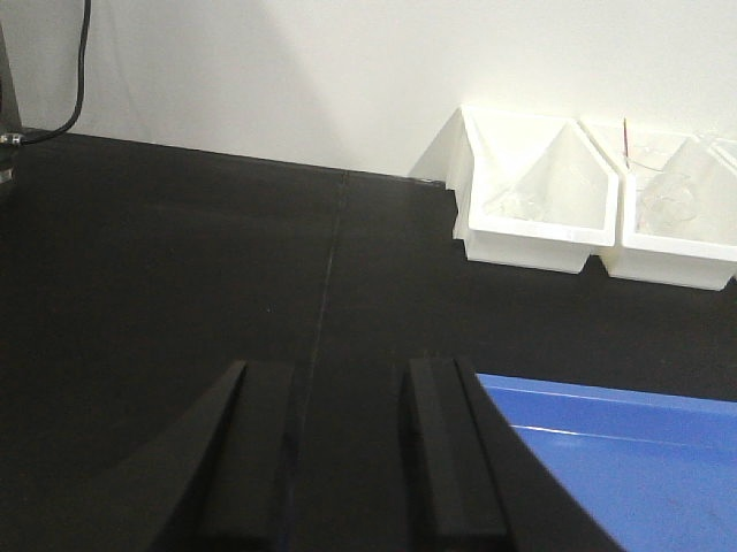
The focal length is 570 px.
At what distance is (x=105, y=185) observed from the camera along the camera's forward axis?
690 mm

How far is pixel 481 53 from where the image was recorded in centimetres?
71.1

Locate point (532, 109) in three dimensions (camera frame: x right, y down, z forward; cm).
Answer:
(22.8, -18.1, 74.3)

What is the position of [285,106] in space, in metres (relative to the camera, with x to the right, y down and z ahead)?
(-0.096, -0.190, 0.760)

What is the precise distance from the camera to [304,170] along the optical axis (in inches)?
30.55

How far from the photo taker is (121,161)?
0.747 m

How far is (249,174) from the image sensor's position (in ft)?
2.475

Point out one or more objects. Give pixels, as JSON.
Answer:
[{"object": "black cable", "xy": [81, 78]}]

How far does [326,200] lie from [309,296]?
19.4cm

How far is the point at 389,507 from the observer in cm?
37.6

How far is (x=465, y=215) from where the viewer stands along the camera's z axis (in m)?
0.627

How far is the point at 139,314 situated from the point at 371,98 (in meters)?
0.412

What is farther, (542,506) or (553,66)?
(553,66)

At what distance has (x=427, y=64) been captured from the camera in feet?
2.369

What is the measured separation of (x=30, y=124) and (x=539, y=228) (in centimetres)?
68.1

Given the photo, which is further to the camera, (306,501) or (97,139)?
(97,139)

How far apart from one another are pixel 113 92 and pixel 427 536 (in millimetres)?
793

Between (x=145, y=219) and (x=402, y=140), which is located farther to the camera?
(x=402, y=140)
